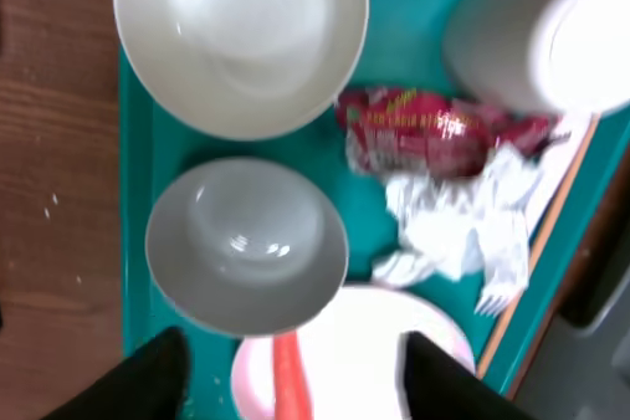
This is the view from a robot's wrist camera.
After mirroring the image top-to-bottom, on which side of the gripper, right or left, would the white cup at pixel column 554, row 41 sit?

right

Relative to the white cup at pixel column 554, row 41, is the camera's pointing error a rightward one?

no

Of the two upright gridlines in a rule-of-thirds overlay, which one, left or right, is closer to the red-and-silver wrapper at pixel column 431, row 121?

right

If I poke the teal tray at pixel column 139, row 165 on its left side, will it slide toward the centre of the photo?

yes

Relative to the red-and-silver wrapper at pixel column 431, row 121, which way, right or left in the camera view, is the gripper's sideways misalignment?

left

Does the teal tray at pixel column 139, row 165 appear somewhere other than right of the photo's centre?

yes

